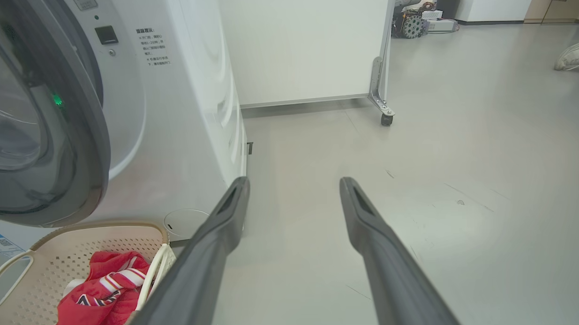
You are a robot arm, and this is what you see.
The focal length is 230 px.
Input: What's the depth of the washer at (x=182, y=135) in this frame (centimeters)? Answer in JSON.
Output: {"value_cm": 37.4}
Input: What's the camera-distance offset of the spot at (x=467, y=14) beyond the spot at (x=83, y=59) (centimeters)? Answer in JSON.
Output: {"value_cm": 224.4}
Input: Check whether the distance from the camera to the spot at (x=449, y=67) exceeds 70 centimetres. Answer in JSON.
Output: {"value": true}
